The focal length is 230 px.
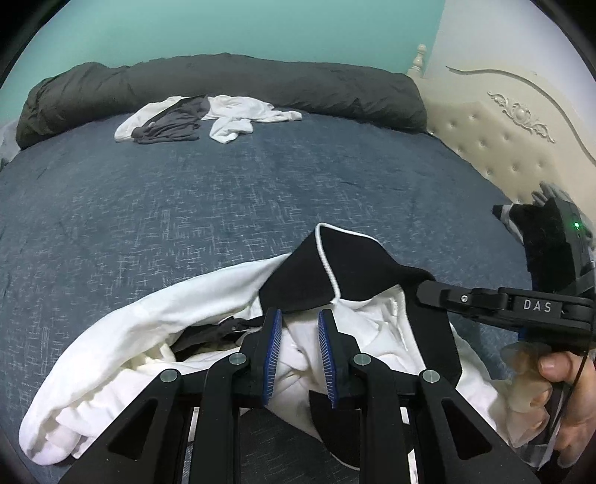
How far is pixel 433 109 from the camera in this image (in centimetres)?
90.9

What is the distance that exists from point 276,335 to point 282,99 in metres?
0.813

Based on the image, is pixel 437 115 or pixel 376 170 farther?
pixel 437 115

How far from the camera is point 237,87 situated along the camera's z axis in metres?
0.592

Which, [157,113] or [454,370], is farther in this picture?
[157,113]

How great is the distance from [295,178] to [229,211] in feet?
0.477

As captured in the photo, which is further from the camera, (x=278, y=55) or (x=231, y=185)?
(x=278, y=55)

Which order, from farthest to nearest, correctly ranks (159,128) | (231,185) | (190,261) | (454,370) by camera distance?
(159,128) → (231,185) → (190,261) → (454,370)

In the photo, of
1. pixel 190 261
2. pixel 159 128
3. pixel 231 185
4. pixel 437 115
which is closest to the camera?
pixel 190 261

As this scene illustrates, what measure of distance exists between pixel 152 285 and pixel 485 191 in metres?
1.003

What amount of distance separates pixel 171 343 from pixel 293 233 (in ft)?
0.596

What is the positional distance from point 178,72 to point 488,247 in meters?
1.007

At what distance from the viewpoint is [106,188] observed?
25.3 cm

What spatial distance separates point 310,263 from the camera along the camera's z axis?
156mm

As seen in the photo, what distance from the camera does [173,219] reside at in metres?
0.243

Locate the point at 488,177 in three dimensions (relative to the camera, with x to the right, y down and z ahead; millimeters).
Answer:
(868, -344, 739)

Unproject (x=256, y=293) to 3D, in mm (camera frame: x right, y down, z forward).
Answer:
(-30, 29, 162)

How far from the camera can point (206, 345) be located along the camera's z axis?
14.5 cm

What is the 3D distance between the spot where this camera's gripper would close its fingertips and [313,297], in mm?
15

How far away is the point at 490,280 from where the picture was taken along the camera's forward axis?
0.314 meters

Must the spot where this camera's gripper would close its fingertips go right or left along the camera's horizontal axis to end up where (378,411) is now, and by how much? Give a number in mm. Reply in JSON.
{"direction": "right", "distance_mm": 23}

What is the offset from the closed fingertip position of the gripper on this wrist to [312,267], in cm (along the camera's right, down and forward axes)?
(0.9, -2.4, 2.3)

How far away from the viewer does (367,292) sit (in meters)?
0.170

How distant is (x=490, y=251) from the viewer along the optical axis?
0.381 meters

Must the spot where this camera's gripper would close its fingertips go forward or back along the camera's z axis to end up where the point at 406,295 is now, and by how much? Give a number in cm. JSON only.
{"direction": "forward", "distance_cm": 3.7}

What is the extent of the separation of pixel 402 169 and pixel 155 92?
779 mm

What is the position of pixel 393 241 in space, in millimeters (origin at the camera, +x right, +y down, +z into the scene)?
(137, -16, 311)
